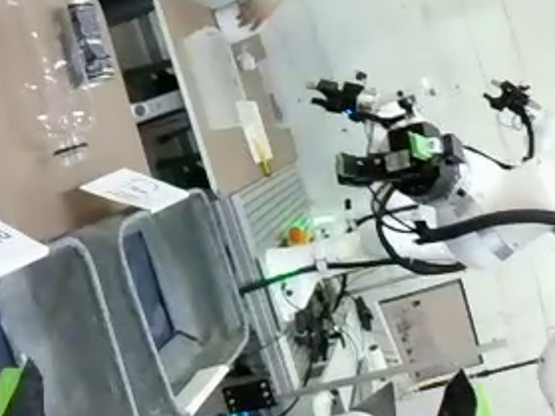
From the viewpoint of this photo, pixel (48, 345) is 0.660m away.
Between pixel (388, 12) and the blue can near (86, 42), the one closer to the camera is the blue can near (86, 42).
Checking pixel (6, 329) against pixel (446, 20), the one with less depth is pixel (6, 329).
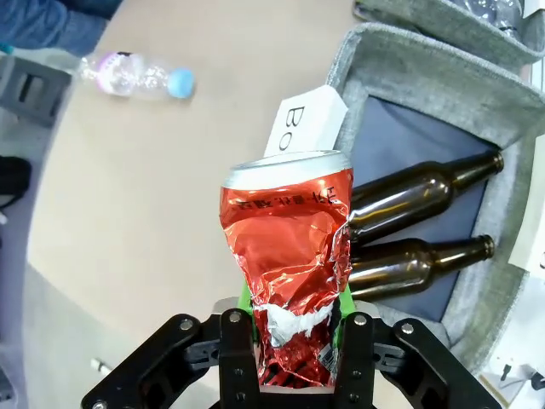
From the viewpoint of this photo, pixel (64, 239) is 0.378m away.
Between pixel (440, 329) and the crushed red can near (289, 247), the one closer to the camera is the crushed red can near (289, 247).
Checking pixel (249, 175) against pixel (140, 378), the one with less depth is pixel (140, 378).
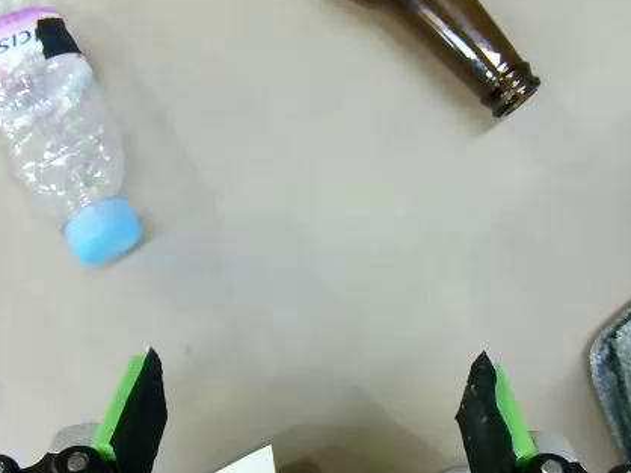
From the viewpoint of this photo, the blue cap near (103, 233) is 0.215m away.
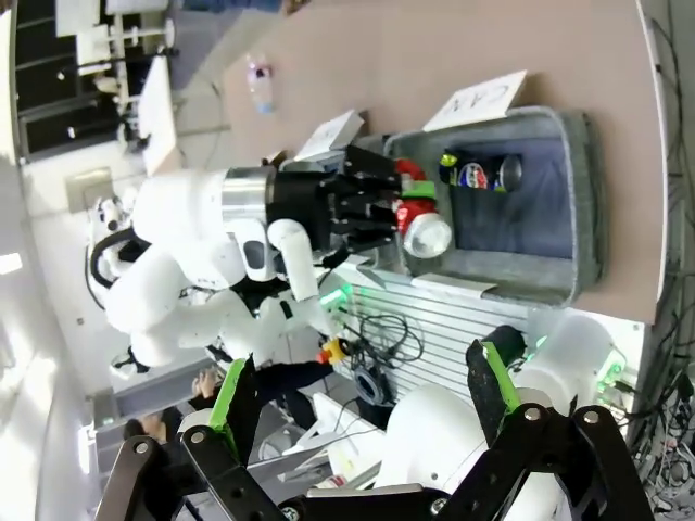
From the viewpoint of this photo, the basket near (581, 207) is 0.361m away.
